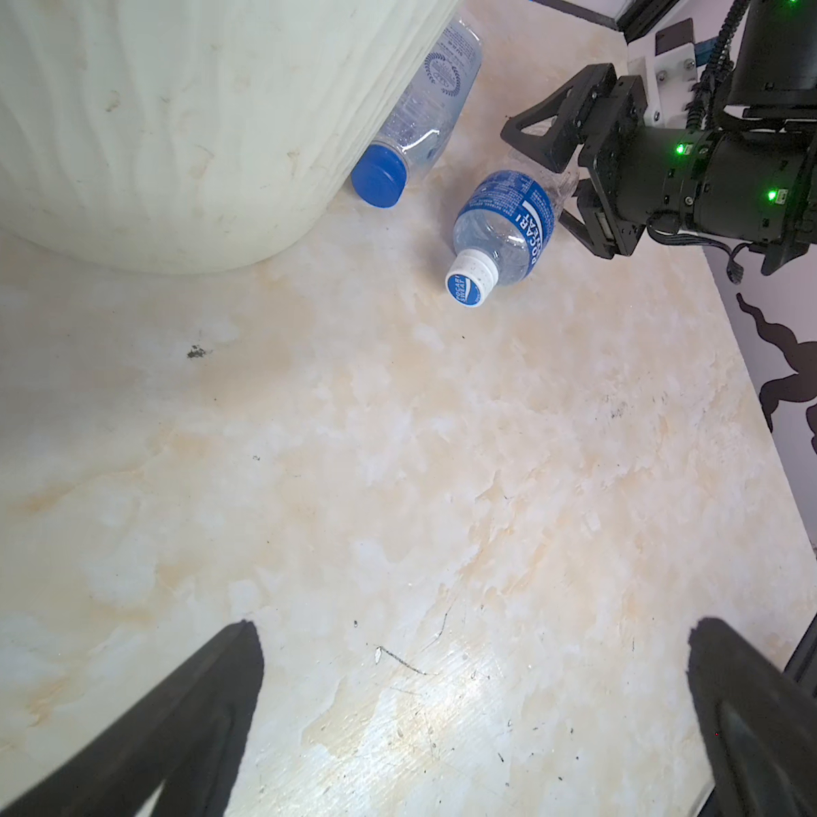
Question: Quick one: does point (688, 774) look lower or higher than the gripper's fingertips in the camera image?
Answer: Lower

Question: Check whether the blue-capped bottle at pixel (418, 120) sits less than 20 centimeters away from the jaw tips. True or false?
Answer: False

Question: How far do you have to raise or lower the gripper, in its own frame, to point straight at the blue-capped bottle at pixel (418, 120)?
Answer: Up by 10.1 centimeters

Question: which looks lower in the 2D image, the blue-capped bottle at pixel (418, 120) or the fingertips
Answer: The fingertips

